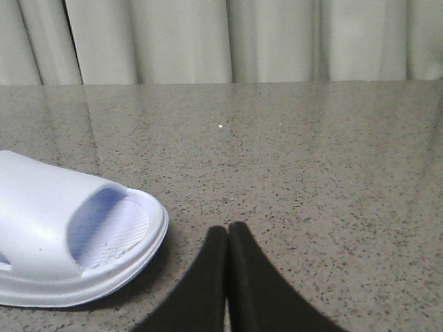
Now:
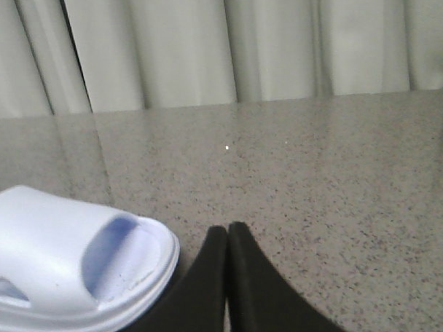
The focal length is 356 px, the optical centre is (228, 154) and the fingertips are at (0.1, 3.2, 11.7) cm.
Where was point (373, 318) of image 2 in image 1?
[359, 297]
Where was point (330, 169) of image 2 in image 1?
[323, 152]
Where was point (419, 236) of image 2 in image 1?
[408, 221]
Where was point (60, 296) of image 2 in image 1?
[43, 261]
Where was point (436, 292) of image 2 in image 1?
[422, 275]
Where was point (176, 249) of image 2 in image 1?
[165, 221]
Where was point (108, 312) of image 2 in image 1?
[92, 279]
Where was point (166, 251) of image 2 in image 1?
[155, 223]
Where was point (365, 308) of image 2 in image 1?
[351, 287]
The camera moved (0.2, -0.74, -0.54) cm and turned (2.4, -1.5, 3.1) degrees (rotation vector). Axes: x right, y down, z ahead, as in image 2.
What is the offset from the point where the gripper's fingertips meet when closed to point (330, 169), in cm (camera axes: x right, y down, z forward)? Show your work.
In image 1: (323, 152)
Lens distortion: small
With the camera's turn undone = (323, 152) rotated by (-2.4, 1.5, -3.1) degrees = (333, 162)
Shift in y = 162 − 169 = -7 px, too small to triangulate
Depth ≈ 36.0 cm
Right of the camera = (x − centre x) × depth / focal length = (330 − 228) × 36.0 / 356 = 10.3 cm
Down from the camera = (y − centre y) × depth / focal length = (169 − 154) × 36.0 / 356 = 1.5 cm
Offset = (right, down, depth) − fingertips = (10.3, 1.5, 36.0) − (0.1, 3.2, 11.7) = (10.2, -1.7, 24.3) cm
Is that point where the fingertips would close? no
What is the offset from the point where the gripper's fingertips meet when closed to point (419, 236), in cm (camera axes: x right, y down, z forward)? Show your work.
In image 1: (408, 221)
Lens distortion: small
With the camera's turn undone = (408, 221) rotated by (-2.4, 1.5, -3.1) degrees = (425, 227)
Shift in y = 227 − 236 = -9 px, too small to triangulate
Depth ≈ 25.2 cm
Right of the camera ≈ 13.3 cm
Down from the camera ≈ 5.8 cm
Offset = (right, down, depth) − fingertips = (13.3, 5.8, 25.2) − (0.1, 3.2, 11.7) = (13.2, 2.6, 13.5) cm
Is that point where the fingertips would close? no
